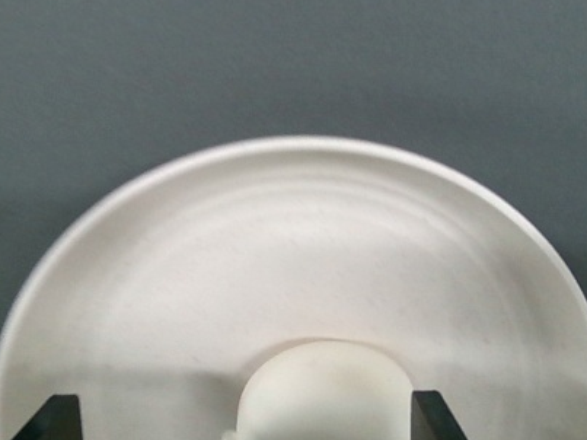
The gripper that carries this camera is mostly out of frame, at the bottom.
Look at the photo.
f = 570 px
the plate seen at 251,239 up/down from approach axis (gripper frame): Up: 2.1 in.
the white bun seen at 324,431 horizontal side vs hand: Right.
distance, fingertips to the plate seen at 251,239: 2.3 in.
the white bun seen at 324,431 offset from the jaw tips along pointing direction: 0.6 in.
